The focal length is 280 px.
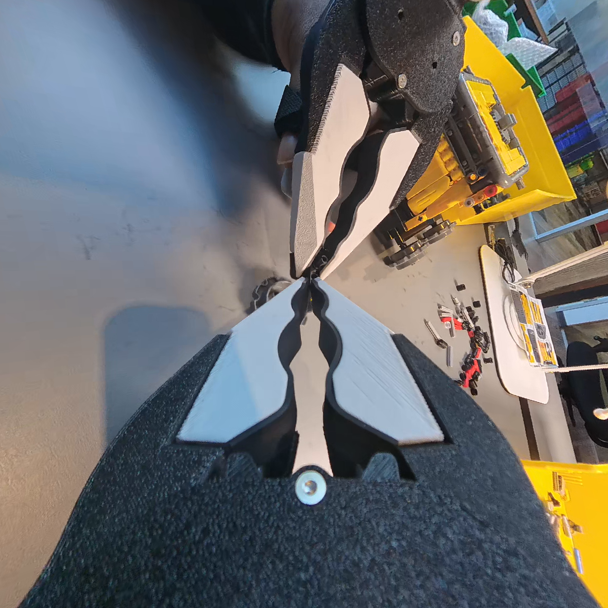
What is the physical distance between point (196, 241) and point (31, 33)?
0.417 ft

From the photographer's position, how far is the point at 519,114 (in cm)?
48.2

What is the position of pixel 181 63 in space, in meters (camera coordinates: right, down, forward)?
(-0.084, -0.166, 0.197)

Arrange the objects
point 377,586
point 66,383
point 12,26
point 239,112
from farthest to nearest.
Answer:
point 239,112 → point 12,26 → point 66,383 → point 377,586

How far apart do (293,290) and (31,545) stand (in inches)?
5.24

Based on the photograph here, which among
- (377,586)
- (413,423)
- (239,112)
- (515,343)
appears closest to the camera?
(377,586)

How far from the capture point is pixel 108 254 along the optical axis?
0.463 ft

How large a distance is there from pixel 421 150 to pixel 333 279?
0.344ft

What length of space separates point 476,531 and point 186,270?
0.161 m

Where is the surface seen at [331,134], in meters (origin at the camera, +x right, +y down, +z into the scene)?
(0.013, -0.082, 0.135)

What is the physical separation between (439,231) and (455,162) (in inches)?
3.69

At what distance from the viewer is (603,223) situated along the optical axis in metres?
3.689

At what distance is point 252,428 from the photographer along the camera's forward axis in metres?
0.066

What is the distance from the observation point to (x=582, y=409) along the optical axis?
57.29 inches

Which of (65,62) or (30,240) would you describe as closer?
(30,240)

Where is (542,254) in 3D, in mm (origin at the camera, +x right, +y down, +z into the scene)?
(2826, -585, 3186)

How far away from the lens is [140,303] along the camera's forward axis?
0.469 feet

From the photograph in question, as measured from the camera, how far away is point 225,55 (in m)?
0.224

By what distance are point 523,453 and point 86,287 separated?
0.462m

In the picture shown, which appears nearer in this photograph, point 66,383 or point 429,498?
point 429,498

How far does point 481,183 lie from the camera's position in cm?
20.3

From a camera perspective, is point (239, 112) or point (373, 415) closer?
point (373, 415)

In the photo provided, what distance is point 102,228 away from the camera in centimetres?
14.3
